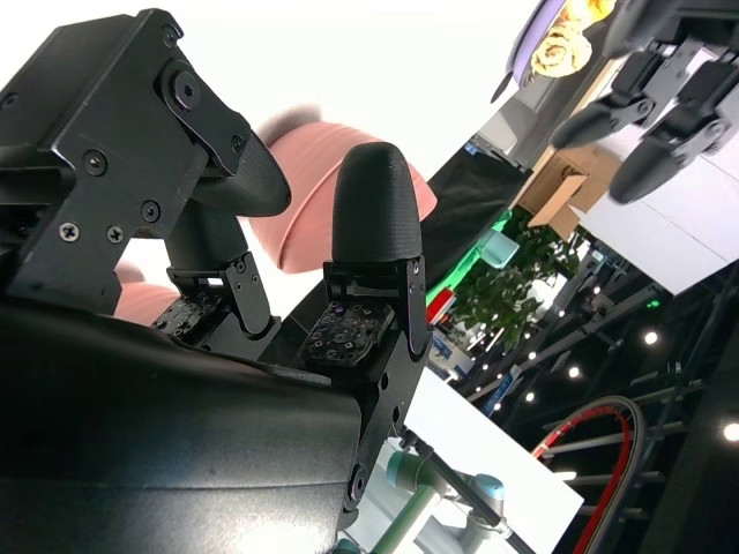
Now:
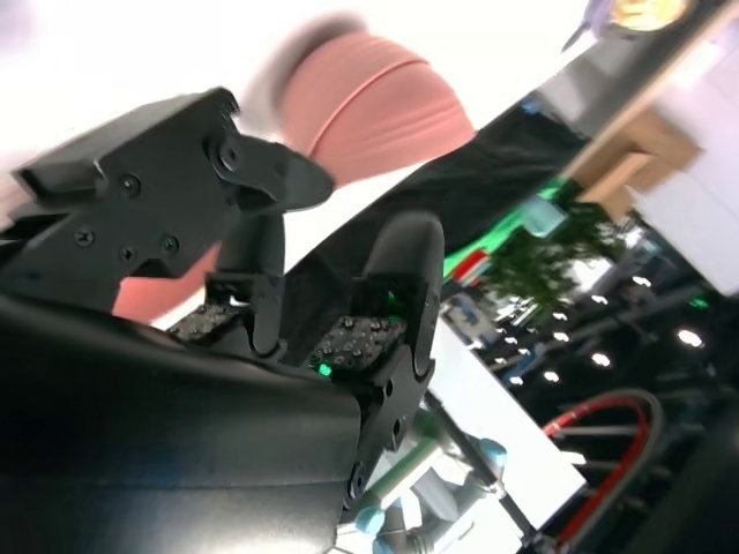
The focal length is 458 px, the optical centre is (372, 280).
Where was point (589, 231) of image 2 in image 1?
[543, 251]
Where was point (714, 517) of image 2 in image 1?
[710, 512]
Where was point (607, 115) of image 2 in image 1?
[540, 145]
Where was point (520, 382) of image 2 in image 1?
[501, 408]
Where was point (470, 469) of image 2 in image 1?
[470, 509]
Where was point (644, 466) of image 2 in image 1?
[635, 472]
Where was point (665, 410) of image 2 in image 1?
[643, 412]
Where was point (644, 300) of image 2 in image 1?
[604, 308]
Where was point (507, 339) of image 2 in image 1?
[482, 367]
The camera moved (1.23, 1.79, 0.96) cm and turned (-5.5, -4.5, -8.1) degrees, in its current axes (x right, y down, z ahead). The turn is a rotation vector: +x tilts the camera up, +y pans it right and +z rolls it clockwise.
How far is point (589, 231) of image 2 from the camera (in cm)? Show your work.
In image 1: (543, 251)
Lens distortion: small
With the camera's turn undone = (543, 251) rotated by (5.5, 4.5, 8.1) degrees = (593, 233)
Disparity in x = 593 - 589 = 4 px, too small to triangulate
Estimated depth ~ 351.1 cm
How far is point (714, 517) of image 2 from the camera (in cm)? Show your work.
In image 1: (710, 512)
Lens distortion: small
With the camera's turn undone = (710, 512) rotated by (5.5, 4.5, 8.1) degrees = (716, 518)
Disparity in x = 716 - 714 = 2 px, too small to triangulate
Estimated depth ~ 289.6 cm
